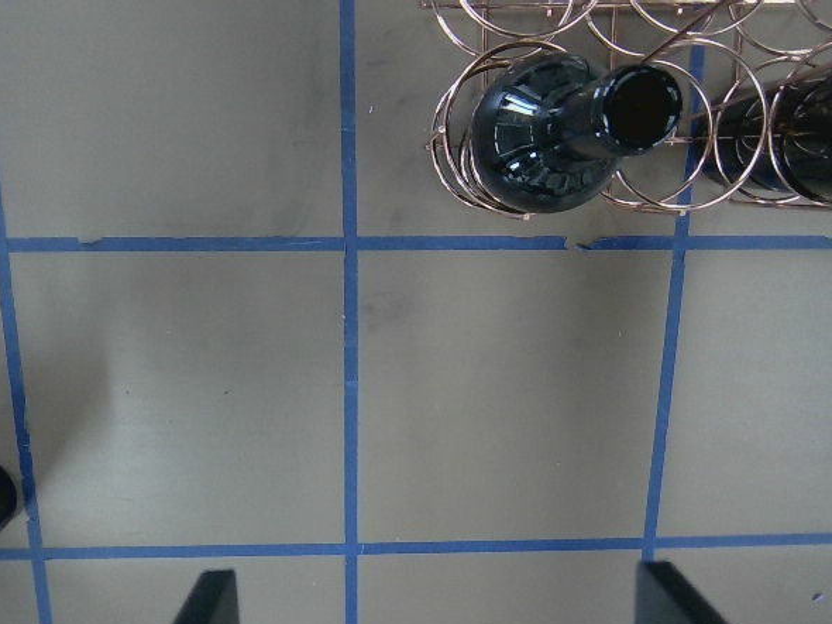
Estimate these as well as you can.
the wine bottle at pixel (554, 126) along-axis offset from the gripper tips - 11 centimeters.
the wine bottle at pixel (554, 126) alignment move from the gripper axis - Right: 6 centimeters, then up: 13 centimeters.
